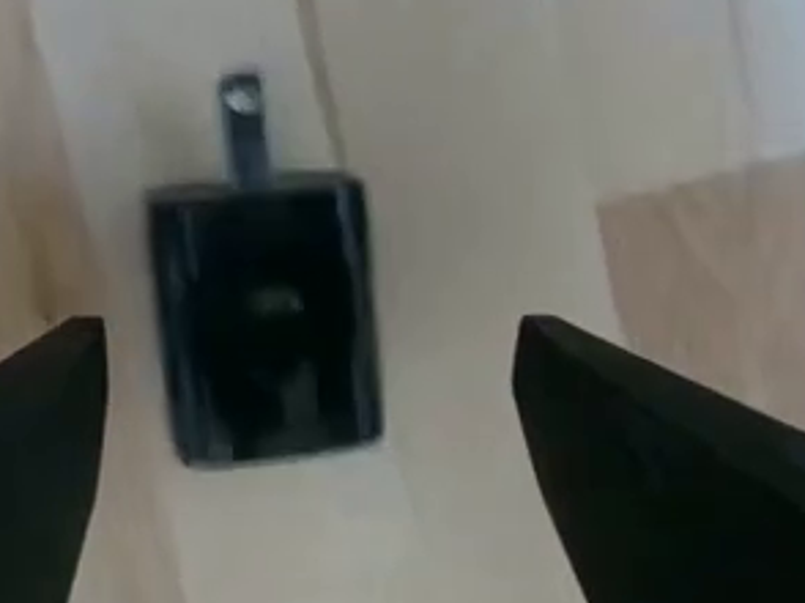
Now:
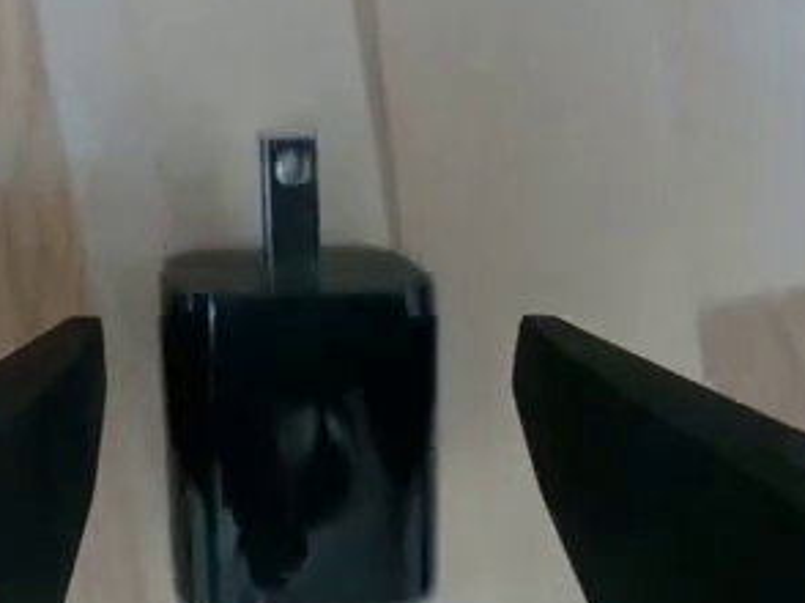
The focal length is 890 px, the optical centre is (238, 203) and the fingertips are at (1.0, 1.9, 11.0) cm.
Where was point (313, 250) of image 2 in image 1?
[264, 163]
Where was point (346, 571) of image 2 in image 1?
[309, 422]
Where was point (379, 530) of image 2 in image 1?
[332, 386]
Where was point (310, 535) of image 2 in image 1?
[278, 396]
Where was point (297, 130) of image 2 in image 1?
[243, 66]
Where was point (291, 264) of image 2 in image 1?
[248, 174]
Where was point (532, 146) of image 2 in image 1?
[444, 74]
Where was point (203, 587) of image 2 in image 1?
[196, 442]
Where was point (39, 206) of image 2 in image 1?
[39, 159]
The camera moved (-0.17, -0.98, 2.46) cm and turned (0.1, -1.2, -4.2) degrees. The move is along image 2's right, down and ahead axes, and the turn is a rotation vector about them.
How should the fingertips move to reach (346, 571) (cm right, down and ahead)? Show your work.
Match in image 1: (309, 422)
Lens distortion: small
Corrected for the turn = (309, 422) rotated by (-0.1, 1.2, 4.2) degrees = (311, 429)
Shift in y = 429 - 571 = -142 px
Pixels from centre = 429 - 203 = 226 px
Depth = (focal length × move down - pixels from centre × move ahead) / shift = (890 × (-0.98) - 226 × 2.46) / (-142) = (-872.2 - 555.96) / (-142) = -1428.16 / (-142) = 10.1 cm
Right of the camera = (x - centre x) × depth / focal length = (346 - 238) × 10.1 / 890 = 1.2 cm
Down from the camera = (y - centre y) × depth / focal length = (571 - 203) × 10.1 / 890 = 4.2 cm
Offset = (right, down, depth) - fingertips = (1.2, 4.2, 10.1) - (1.0, 1.9, 11.0) = (0.2, 2.3, -0.9) cm
Would the fingertips close on that exact spot? no
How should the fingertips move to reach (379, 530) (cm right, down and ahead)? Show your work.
Match in image 1: (332, 386)
Lens distortion: small
Corrected for the turn = (332, 386) rotated by (-0.1, 1.2, 4.2) degrees = (337, 395)
Shift in y = 395 - 530 = -135 px
Pixels from centre = 395 - 203 = 192 px
Depth = (focal length × move down - pixels from centre × move ahead) / shift = (890 × (-0.98) - 192 × 2.46) / (-135) = (-872.2 - 472.32) / (-135) = -1344.52 / (-135) = 10.0 cm
Right of the camera = (x - centre x) × depth / focal length = (379 - 238) × 10.0 / 890 = 1.6 cm
Down from the camera = (y - centre y) × depth / focal length = (530 - 203) × 10.0 / 890 = 3.7 cm
Offset = (right, down, depth) - fingertips = (1.6, 3.7, 10.0) - (1.0, 1.9, 11.0) = (0.6, 1.8, -1.0) cm
Would the fingertips close on that exact spot? maybe
